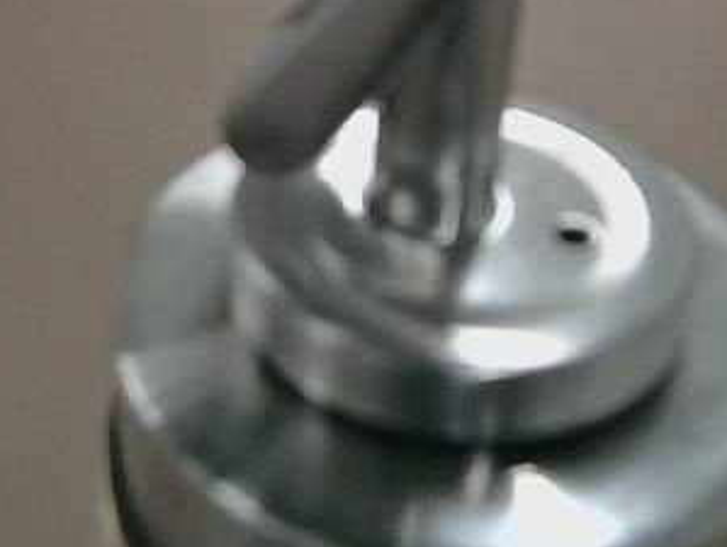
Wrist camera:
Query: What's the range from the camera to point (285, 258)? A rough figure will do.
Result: 6 inches
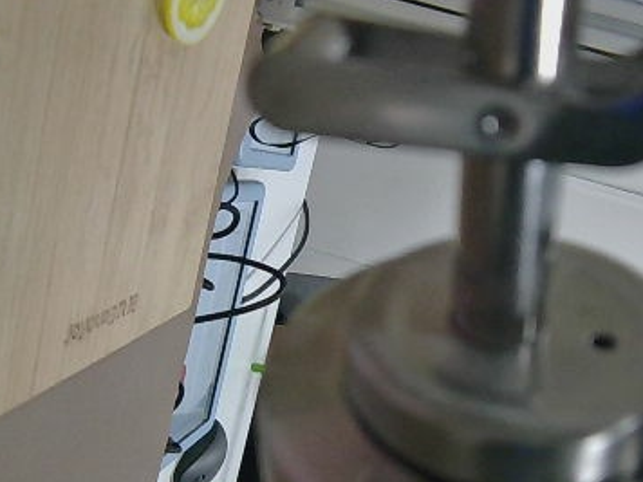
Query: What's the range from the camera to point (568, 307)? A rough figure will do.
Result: 6 inches
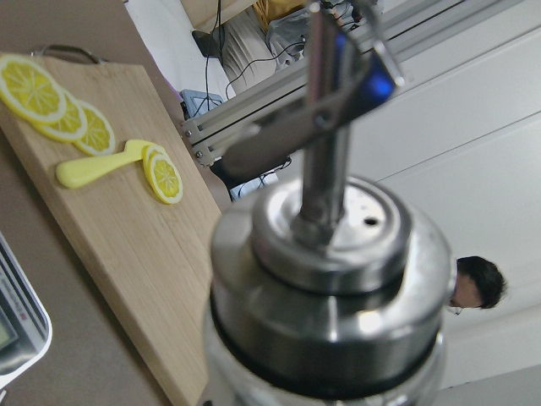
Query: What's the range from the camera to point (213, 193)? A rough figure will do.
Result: 22 inches
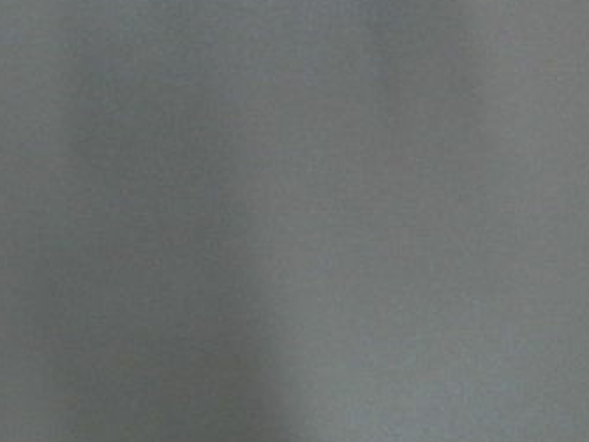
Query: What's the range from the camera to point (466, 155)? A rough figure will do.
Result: 13 inches
